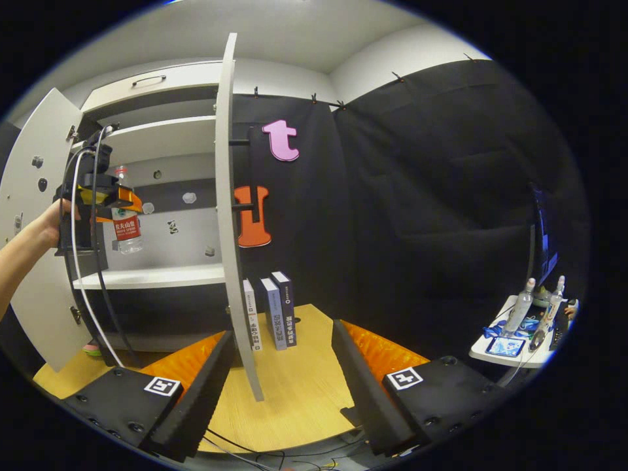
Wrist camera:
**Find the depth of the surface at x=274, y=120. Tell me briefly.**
Estimated at 94 cm.

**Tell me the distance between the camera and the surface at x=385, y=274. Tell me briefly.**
101 cm from the camera.

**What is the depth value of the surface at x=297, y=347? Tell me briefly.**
About 70 cm from the camera.

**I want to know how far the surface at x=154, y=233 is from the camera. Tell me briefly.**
Depth: 61 cm.

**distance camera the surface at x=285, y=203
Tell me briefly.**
Close to 95 cm.

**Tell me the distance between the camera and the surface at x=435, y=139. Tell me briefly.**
Looks like 70 cm.

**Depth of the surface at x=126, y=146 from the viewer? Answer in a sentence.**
It's about 36 cm away.

